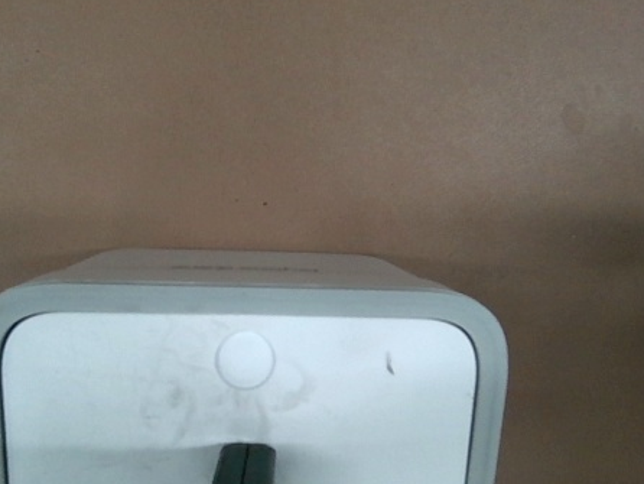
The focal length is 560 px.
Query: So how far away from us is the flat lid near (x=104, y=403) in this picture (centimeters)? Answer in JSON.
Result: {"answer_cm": 15.2}
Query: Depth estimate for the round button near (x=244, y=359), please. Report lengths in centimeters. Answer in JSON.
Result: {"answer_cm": 15.5}
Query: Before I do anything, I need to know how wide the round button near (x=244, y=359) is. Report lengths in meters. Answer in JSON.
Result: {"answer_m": 0.016}
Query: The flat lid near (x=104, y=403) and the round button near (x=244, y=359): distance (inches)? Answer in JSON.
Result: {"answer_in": 1.6}
